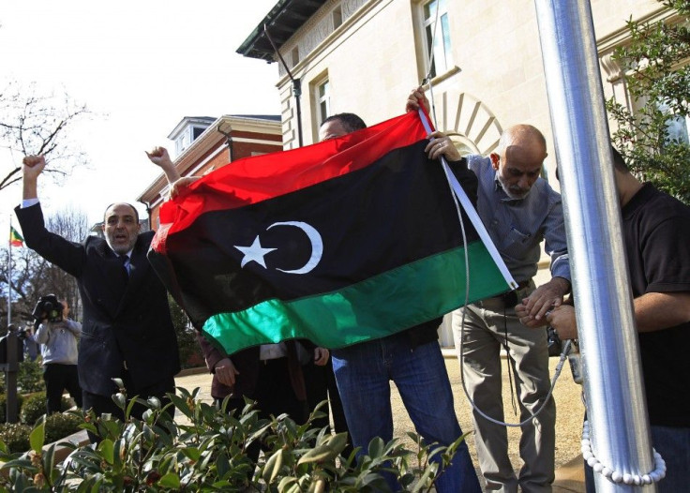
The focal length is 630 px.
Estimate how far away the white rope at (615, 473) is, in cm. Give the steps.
Endpoints: (580, 443), (664, 477)
Real size ≈ 18.2 cm
Apparent size = sqrt((664 - 580)^2 + (477 - 443)^2) = 91 px
Depth = focal length * real size / apparent size = 630 * 18.2 / 91 = 126.0 cm
